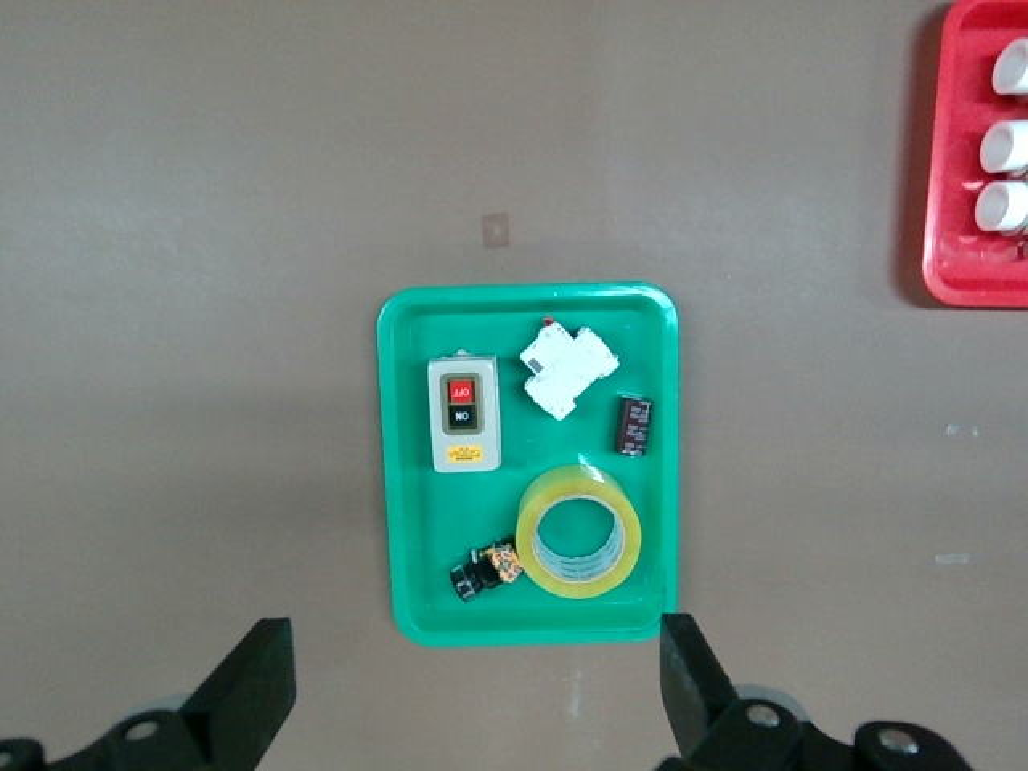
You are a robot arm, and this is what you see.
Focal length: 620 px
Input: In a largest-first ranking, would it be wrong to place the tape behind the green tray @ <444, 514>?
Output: No
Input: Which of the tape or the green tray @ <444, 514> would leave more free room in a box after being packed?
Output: The tape
